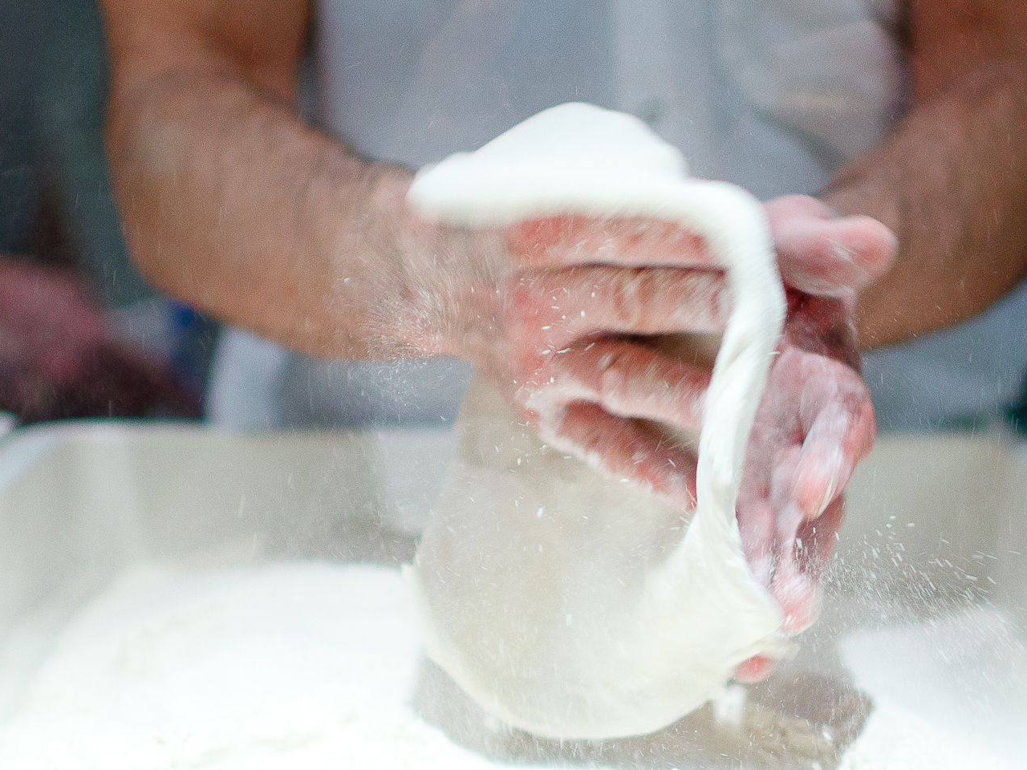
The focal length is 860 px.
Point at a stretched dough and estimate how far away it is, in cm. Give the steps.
Location: (579, 535)
Edges: (590, 735), (610, 115)
Size in the image = √((610 - 590)² + (735 - 115)²) = 620 px
Actual size ≈ 26.0 cm
Distance from the camera = focal length × actual size / size in the image = 860 × 26.0 / 620 = 36.1 cm
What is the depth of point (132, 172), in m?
0.452
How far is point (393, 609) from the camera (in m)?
0.483
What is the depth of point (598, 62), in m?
0.390
